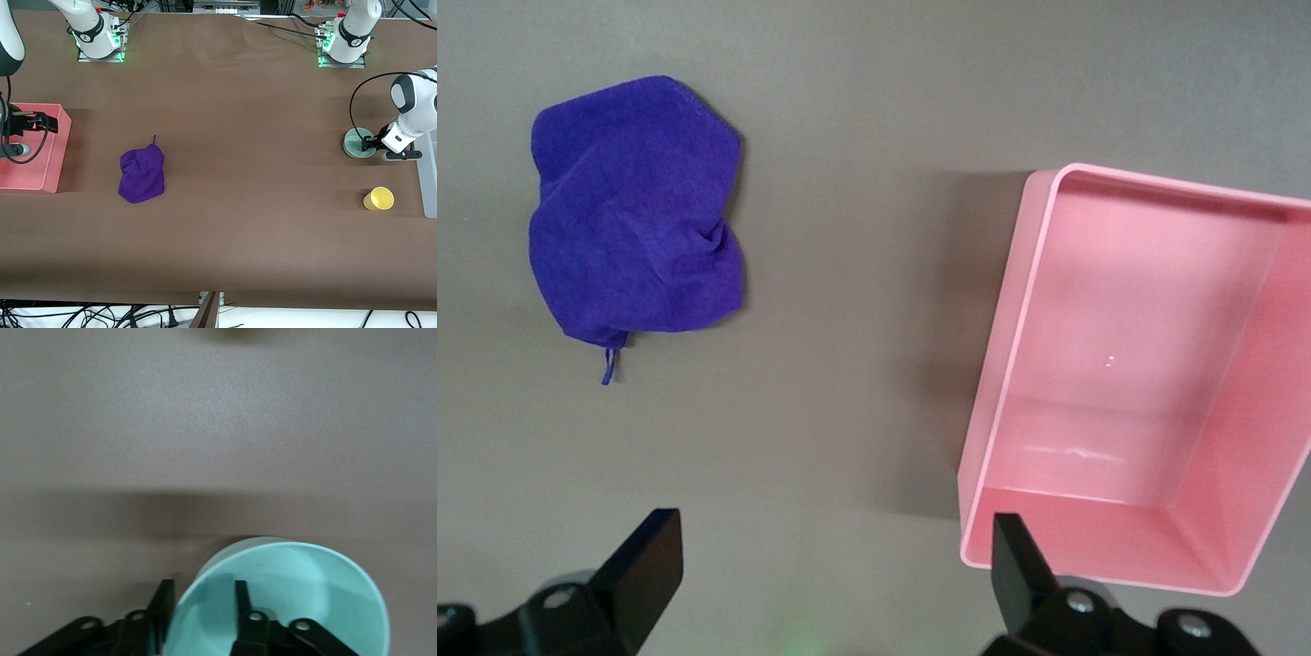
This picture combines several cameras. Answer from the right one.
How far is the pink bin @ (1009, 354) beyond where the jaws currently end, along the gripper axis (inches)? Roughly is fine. 8 in
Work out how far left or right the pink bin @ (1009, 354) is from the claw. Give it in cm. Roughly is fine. right by 11 cm
